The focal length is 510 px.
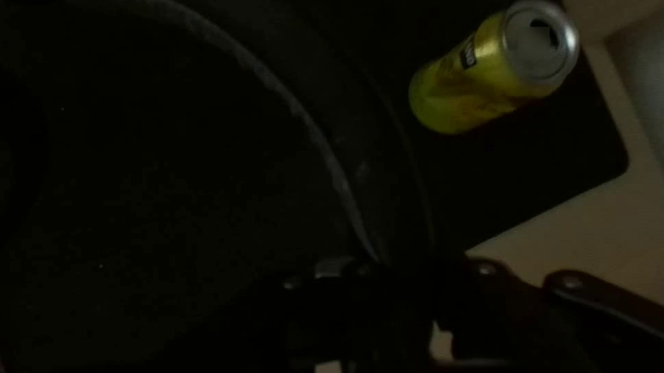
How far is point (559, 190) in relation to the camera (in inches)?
18.05

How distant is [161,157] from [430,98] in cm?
21.1

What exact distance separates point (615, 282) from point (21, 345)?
485 millimetres

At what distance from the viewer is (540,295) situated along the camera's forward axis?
12.3cm

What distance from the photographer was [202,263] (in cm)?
37.0

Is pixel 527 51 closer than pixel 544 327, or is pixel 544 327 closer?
pixel 544 327

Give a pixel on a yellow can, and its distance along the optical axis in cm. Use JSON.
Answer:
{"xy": [493, 69], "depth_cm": 32.6}

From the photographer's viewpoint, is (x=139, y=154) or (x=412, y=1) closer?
(x=139, y=154)

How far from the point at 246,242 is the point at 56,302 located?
0.137m

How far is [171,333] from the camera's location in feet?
1.179

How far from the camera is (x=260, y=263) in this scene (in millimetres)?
383

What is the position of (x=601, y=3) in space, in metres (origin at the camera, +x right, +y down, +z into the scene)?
(0.247, -0.168, 0.479)

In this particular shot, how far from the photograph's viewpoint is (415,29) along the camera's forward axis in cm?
43.3

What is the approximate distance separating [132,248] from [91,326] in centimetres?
6.0

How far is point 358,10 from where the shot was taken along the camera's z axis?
1.382 feet

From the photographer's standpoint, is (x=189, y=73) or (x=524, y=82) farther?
(x=189, y=73)

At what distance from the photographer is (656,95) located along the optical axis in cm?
48.0

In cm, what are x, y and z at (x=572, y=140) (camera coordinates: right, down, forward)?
(21.5, -4.1, 46.5)
